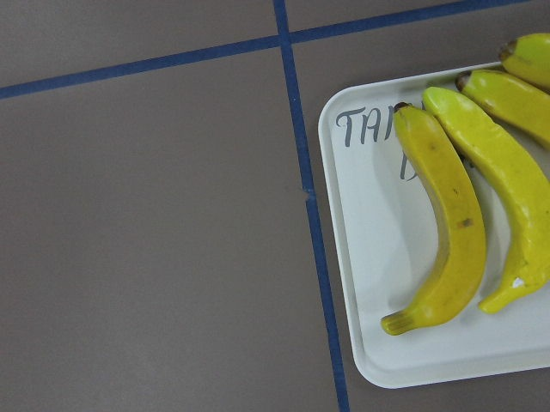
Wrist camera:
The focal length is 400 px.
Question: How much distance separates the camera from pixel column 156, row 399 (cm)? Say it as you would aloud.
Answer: Thirty-eight centimetres

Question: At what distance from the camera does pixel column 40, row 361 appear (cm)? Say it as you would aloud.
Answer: Thirty-eight centimetres

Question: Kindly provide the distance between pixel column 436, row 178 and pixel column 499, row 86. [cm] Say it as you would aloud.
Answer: Nine centimetres

